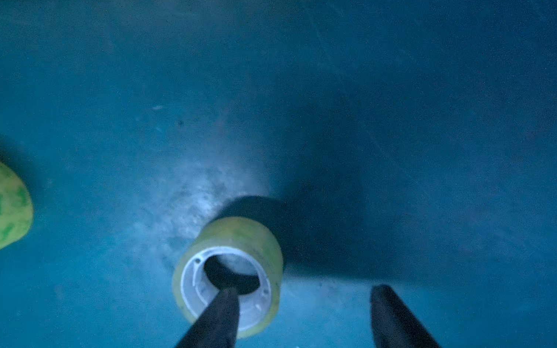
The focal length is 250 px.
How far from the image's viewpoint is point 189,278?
0.106 meters

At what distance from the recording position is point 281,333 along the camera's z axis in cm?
12.2

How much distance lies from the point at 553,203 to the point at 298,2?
13.2 cm

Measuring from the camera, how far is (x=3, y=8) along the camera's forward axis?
10.1 cm

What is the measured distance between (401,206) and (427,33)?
0.210 ft

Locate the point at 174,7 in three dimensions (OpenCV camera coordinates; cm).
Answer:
(-3.9, -5.8, 9.5)

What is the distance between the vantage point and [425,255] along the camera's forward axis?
0.108 metres

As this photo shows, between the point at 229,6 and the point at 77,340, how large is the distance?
0.163 metres

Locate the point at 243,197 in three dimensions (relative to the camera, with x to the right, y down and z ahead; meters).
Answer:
(-0.015, 0.009, 0.109)

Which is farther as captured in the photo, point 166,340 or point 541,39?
point 166,340

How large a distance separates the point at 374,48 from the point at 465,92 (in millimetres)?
40

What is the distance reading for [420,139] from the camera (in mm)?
98

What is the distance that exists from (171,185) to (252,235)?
0.041 metres

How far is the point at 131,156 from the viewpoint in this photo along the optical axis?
0.110 metres

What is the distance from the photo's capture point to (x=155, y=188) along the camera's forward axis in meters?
0.112

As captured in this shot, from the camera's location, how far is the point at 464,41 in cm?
8.9

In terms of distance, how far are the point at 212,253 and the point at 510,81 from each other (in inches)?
5.17

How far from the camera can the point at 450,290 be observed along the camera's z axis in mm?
110

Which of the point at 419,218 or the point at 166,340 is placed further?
the point at 166,340

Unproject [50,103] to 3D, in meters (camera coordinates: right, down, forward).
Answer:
(-0.092, -0.027, 0.108)
